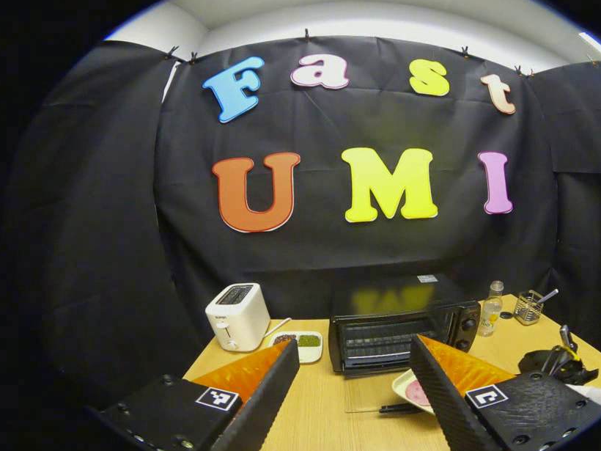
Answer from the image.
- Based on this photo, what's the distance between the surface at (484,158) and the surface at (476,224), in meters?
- About 0.301m apart.
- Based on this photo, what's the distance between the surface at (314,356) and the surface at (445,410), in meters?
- About 0.516m apart.
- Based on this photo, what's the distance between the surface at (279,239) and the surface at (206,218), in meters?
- About 0.276m apart.
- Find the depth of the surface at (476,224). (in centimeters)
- Roughly 66.5cm.
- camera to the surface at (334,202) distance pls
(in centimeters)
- 74.2cm, roughly.
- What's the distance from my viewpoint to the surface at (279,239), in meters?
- Depth: 0.761m.
